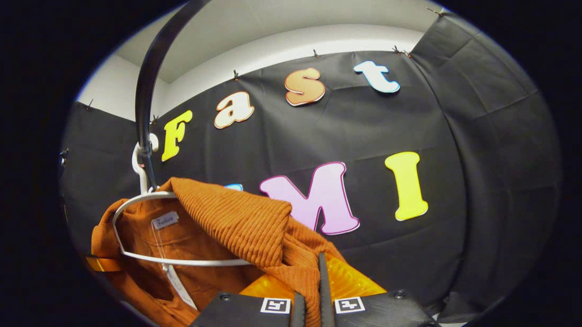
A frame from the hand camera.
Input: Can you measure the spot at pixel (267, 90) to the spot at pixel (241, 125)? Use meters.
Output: The distance is about 0.25 metres.
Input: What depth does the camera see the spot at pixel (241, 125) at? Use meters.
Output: It's about 0.79 metres away.
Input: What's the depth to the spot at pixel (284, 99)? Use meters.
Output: 0.77 metres.
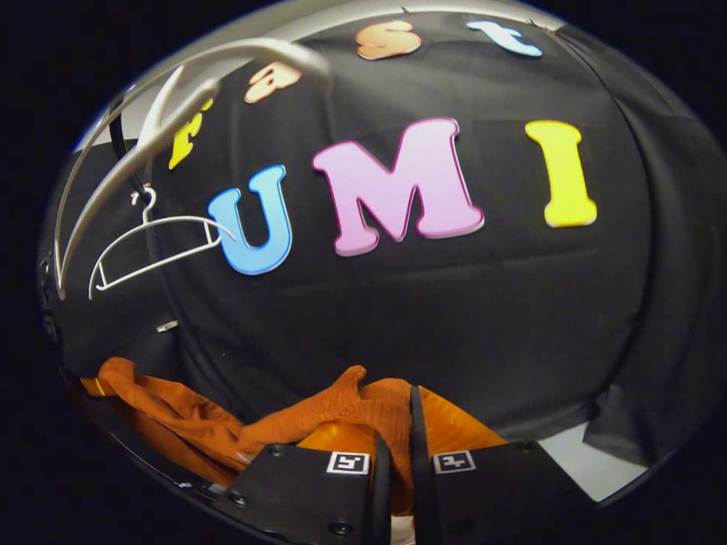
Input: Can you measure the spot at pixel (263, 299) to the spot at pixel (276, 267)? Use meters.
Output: The distance is about 0.13 metres.
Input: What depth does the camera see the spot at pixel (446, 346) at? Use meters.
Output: It's about 0.58 metres away.
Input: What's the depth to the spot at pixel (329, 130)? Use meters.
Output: 0.50 metres.
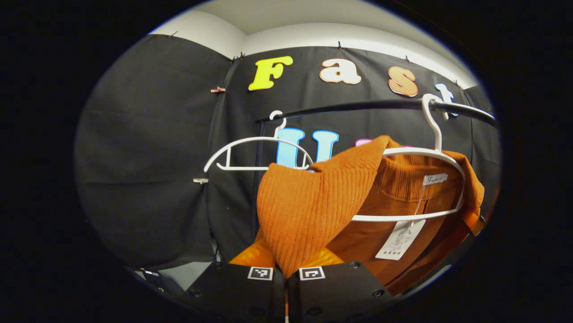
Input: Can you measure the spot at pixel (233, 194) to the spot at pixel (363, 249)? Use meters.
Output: The distance is about 0.90 metres.
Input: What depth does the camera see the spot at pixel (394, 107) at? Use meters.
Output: It's about 0.15 metres away.
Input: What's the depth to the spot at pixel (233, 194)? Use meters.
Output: 0.91 metres.
